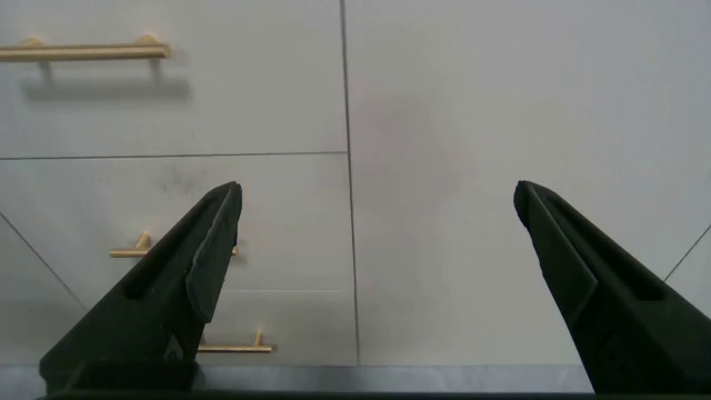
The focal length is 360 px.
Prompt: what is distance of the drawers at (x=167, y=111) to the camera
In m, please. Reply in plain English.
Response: From the lens, the drawers at (x=167, y=111) is about 0.310 m away.

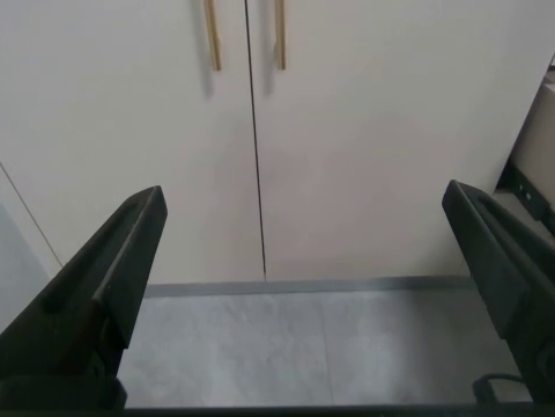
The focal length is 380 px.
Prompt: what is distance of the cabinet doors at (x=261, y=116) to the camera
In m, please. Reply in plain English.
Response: From the lens, the cabinet doors at (x=261, y=116) is about 0.557 m away.

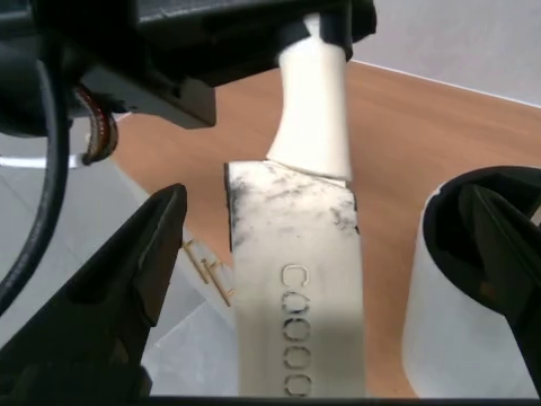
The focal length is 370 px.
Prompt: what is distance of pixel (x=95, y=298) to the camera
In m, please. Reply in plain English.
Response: From the lens, pixel (x=95, y=298) is about 0.081 m away.

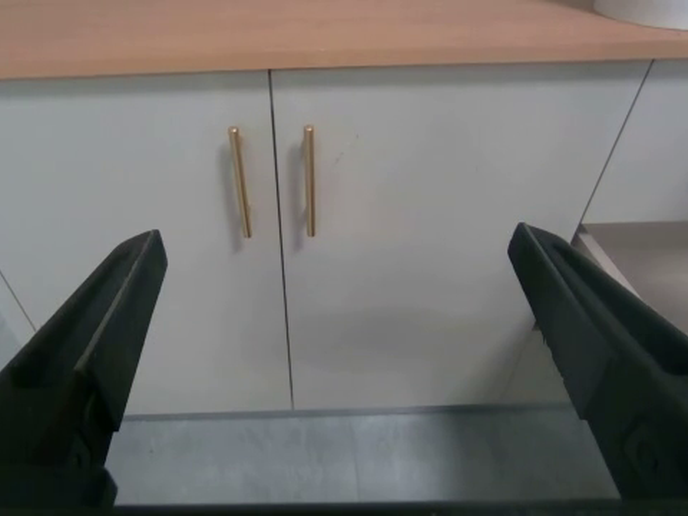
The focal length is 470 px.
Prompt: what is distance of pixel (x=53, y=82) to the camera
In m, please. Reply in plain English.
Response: From the lens, pixel (x=53, y=82) is about 0.463 m away.

